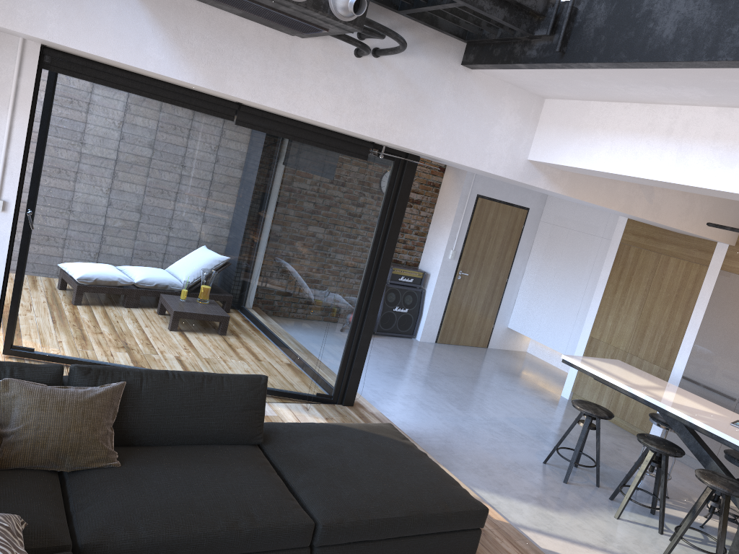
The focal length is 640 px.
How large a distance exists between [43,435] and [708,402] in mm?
5055

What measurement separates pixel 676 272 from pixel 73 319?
231 inches

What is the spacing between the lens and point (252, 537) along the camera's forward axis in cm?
260

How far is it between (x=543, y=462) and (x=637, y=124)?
9.90 feet

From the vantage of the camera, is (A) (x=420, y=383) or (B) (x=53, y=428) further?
(A) (x=420, y=383)

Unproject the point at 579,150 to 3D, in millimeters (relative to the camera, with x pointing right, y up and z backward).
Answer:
(1418, 920, -4314)

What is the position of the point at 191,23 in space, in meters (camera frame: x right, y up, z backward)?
(-0.92, 1.36, -3.31)

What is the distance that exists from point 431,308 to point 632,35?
585 centimetres

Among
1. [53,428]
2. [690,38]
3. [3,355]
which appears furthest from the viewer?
[3,355]

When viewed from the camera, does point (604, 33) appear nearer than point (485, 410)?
Yes

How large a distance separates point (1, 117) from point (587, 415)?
4677 millimetres

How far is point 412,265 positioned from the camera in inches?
352

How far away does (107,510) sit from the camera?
242cm

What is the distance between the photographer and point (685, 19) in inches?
113

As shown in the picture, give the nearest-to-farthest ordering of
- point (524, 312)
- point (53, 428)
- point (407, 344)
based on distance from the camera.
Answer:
point (53, 428) < point (407, 344) < point (524, 312)

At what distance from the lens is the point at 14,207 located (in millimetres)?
3610

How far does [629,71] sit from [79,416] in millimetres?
3090

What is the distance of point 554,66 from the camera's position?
11.7ft

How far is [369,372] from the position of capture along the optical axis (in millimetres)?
6845

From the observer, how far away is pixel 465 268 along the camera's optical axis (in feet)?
29.0

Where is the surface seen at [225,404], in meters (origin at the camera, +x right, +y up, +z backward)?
(-0.71, -0.58, -3.17)

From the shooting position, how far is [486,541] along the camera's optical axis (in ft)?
12.0

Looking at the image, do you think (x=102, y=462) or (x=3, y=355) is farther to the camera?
(x=3, y=355)
